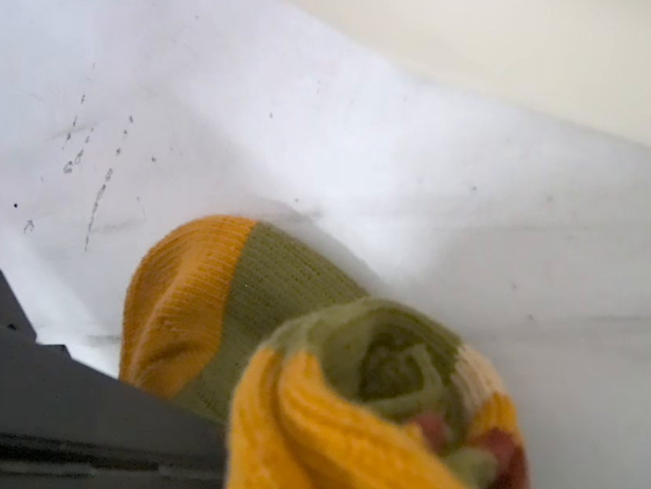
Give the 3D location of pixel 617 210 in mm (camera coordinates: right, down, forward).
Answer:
(51, -5, 91)

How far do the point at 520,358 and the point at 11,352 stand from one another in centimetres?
9.4

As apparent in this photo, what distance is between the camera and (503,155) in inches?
4.02

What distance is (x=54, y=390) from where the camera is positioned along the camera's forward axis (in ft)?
0.312

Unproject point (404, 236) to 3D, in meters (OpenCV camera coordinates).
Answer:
(0.017, -0.001, 0.115)

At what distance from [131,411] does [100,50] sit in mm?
129

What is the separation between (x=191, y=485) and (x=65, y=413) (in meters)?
0.025

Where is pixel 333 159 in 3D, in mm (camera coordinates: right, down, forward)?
(2, -18, 126)

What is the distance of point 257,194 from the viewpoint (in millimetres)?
140

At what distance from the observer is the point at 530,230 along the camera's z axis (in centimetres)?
9.9

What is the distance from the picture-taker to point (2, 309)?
0.431ft

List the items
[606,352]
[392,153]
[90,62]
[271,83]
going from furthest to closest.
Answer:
[90,62] → [271,83] → [392,153] → [606,352]

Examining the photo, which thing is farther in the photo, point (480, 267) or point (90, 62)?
point (90, 62)

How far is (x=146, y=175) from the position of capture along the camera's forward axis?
16.9 cm

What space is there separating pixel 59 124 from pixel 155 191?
0.202ft

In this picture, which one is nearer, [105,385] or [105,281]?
[105,385]

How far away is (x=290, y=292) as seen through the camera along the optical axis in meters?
0.122

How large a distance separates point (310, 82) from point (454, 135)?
4.0cm

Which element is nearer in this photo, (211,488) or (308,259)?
(211,488)

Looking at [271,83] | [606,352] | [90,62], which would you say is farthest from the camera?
[90,62]

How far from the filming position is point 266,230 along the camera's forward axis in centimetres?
12.9

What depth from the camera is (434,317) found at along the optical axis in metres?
0.110
